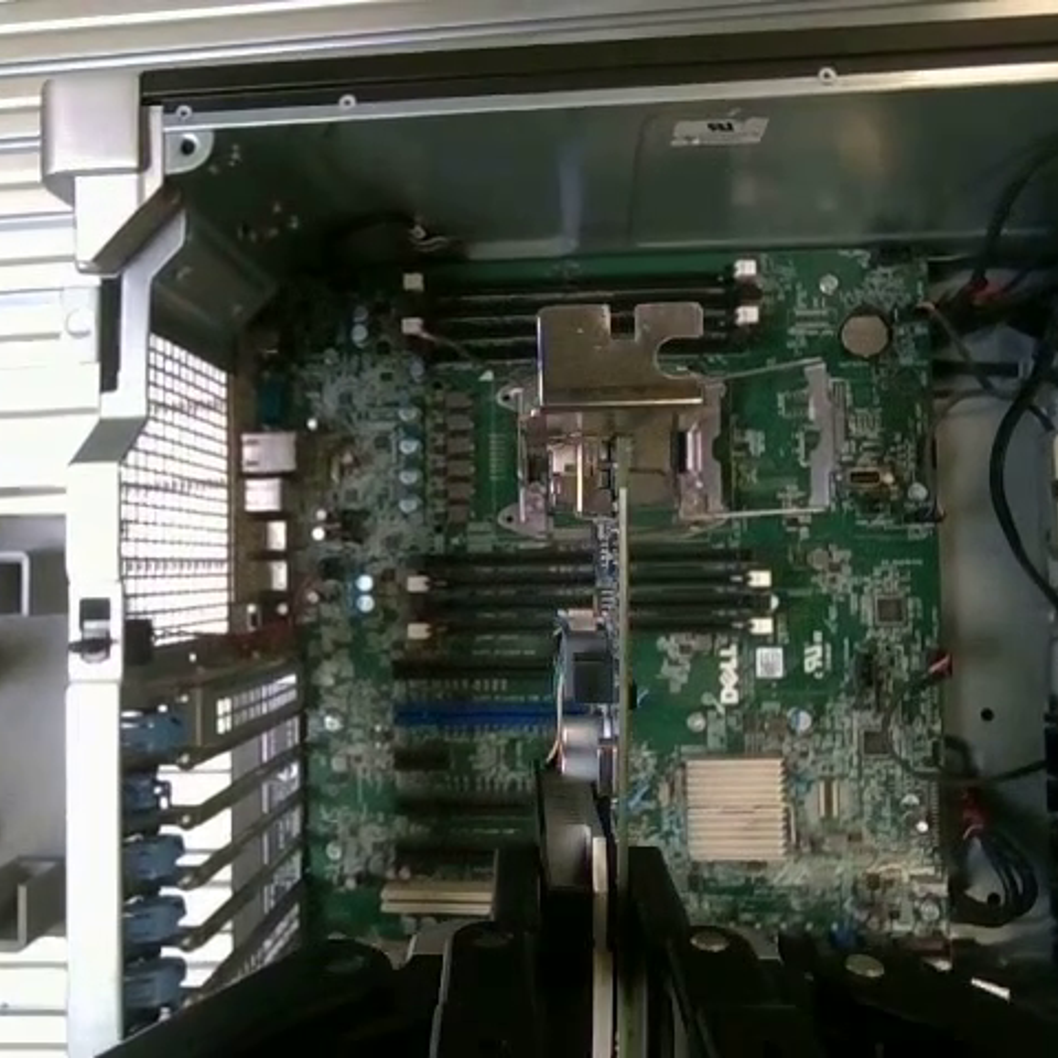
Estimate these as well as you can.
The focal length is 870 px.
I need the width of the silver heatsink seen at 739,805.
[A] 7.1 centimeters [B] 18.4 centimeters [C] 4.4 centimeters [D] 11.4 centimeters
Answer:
[C] 4.4 centimeters
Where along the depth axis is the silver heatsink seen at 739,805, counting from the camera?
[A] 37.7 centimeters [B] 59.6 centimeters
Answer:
[A] 37.7 centimeters
